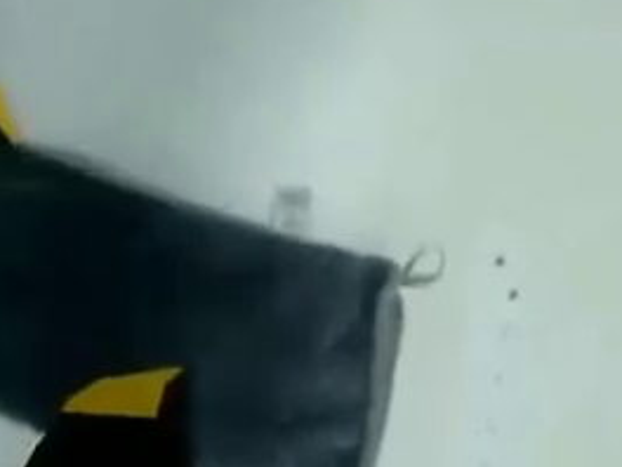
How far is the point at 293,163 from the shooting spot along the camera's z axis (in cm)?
37.9

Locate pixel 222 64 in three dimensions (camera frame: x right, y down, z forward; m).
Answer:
(-0.073, -0.130, 0.376)

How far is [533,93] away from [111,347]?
42.4cm

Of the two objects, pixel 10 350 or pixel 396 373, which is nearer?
pixel 10 350

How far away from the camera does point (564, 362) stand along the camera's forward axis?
401 mm

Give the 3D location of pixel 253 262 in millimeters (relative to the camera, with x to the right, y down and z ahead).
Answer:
(-40, 21, 341)

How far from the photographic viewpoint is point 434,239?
0.392 m

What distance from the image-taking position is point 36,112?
34.3cm

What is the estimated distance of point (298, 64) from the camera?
38.9 cm

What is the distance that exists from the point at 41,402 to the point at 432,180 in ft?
1.149

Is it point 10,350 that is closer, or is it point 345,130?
point 10,350

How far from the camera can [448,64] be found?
41.6 cm

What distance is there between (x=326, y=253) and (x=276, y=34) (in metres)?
0.184

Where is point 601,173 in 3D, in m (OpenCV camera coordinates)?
(0.289, -0.054, 0.436)

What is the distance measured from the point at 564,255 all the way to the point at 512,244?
0.193ft

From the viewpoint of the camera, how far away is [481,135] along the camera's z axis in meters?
0.413

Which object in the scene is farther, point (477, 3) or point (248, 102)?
point (477, 3)

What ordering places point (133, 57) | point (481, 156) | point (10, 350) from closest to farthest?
1. point (10, 350)
2. point (133, 57)
3. point (481, 156)

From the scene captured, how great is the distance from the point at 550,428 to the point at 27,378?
0.423m

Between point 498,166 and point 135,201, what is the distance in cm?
30.0

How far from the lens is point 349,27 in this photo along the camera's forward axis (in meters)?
0.402

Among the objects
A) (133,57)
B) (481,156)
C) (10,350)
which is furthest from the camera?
(481,156)

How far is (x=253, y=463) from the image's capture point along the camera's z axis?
12.96 inches
